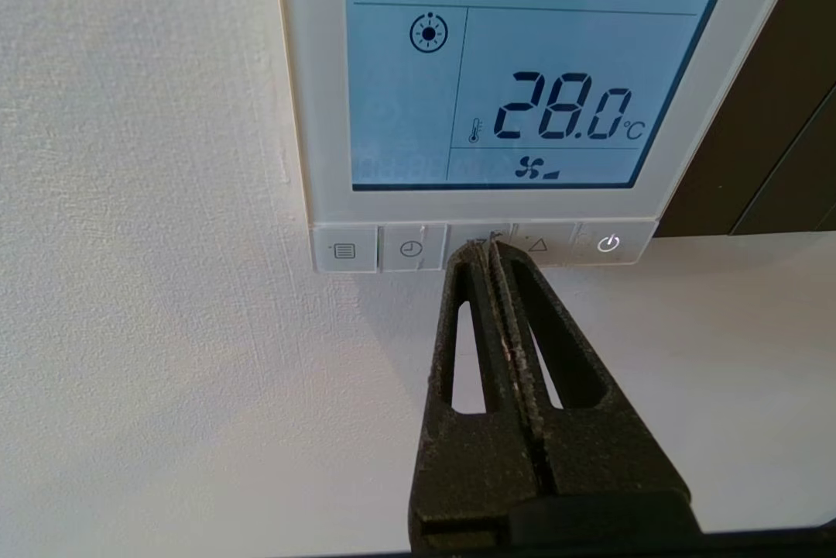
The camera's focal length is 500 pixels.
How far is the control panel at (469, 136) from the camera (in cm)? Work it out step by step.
Actual span ≈ 8.4 cm
Edge pixels: (297, 136), (703, 136)
Apparent span = 703 - 297 = 406 px
Depth = focal length · actual span / apparent span = 500 · 8.4 / 406 = 10.3 cm
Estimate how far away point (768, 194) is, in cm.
13.0
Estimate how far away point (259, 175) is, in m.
0.121
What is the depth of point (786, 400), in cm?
24.0
